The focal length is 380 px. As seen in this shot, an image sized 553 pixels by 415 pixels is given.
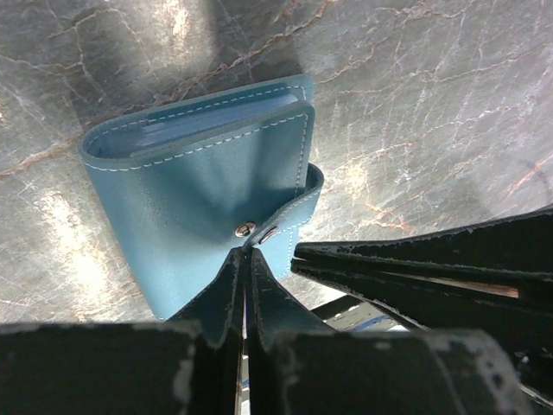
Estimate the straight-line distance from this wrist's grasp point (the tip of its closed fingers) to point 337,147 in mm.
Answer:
65

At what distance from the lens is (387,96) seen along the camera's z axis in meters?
0.163

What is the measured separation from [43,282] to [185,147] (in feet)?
0.303

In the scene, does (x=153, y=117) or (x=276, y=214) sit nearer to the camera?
(x=153, y=117)

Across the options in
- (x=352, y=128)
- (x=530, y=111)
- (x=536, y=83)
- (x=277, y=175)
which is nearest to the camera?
(x=277, y=175)

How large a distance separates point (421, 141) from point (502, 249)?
0.404ft

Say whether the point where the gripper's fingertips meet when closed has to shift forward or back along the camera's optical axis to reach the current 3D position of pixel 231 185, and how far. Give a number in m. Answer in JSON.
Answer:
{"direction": "back", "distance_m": 0.028}

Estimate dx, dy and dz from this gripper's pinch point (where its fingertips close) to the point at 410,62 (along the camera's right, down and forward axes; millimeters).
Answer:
(67, -78, 6)

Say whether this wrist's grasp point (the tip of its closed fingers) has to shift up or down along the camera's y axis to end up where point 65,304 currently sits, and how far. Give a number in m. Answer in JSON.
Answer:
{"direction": "down", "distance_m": 0.024}

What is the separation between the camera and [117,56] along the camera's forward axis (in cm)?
9.9

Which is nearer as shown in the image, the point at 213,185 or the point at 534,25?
the point at 213,185

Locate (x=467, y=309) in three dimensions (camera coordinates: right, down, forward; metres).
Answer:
(0.045, 0.024, 0.090)

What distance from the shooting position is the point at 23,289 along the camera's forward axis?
0.141 meters

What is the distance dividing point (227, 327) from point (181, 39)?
0.260 feet

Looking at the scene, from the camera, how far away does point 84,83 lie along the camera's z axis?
0.099 m

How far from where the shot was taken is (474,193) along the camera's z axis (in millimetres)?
286

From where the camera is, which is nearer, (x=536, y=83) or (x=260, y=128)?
(x=260, y=128)

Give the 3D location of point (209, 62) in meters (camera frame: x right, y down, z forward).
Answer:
(-0.021, -0.044, 0.113)

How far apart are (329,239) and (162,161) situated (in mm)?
148

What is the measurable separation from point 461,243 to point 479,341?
67mm

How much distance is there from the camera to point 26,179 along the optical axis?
110 mm

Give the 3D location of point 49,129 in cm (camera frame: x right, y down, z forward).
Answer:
(-6.5, -2.3, 10.3)

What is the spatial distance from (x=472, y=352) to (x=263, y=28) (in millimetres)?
107

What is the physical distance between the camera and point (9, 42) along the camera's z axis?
8.4cm

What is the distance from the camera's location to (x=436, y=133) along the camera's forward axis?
0.203 metres

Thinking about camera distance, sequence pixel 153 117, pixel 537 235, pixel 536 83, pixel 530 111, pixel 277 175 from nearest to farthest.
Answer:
1. pixel 537 235
2. pixel 153 117
3. pixel 277 175
4. pixel 536 83
5. pixel 530 111

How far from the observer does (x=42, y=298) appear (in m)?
0.150
